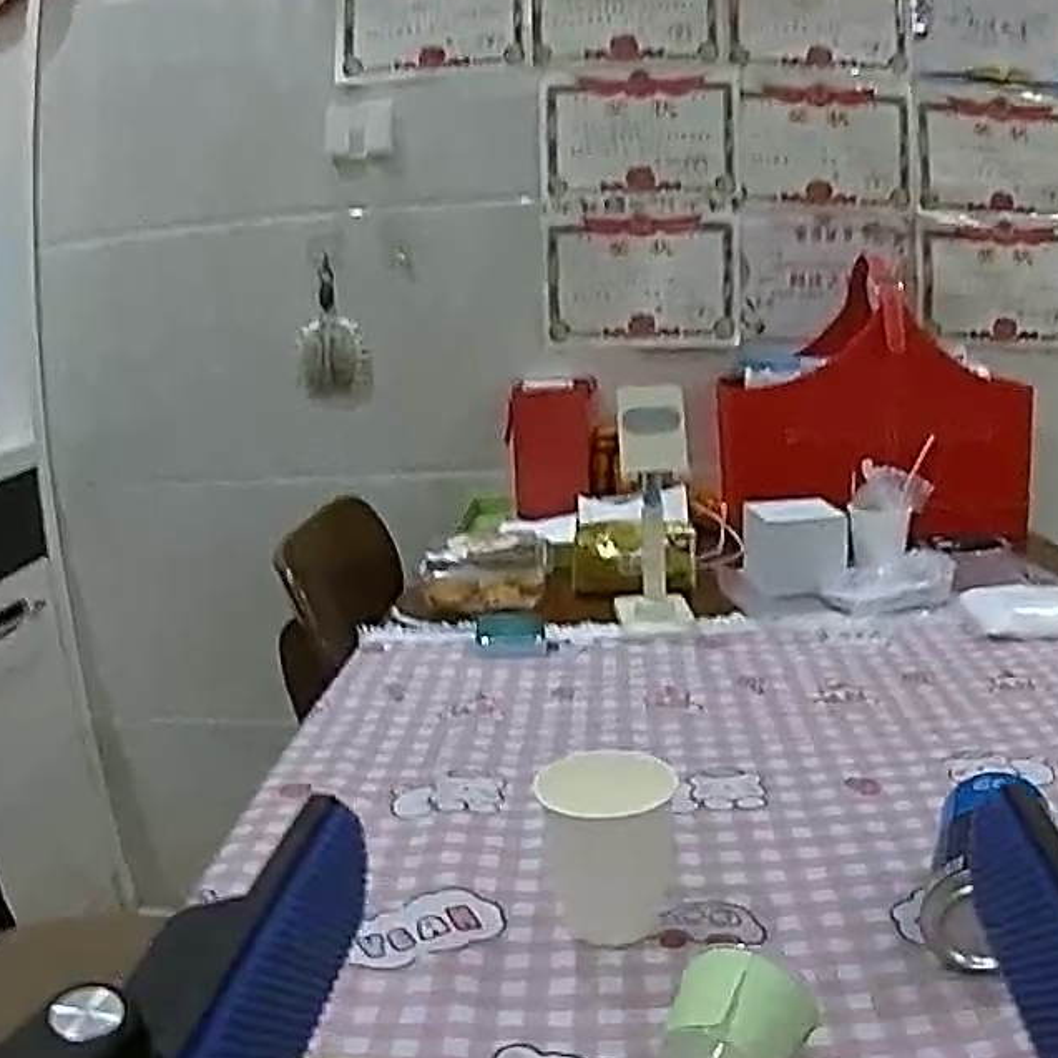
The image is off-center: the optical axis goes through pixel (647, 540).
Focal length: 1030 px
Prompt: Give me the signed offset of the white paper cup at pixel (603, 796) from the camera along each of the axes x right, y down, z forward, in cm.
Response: (-2.9, 12.8, 50.3)

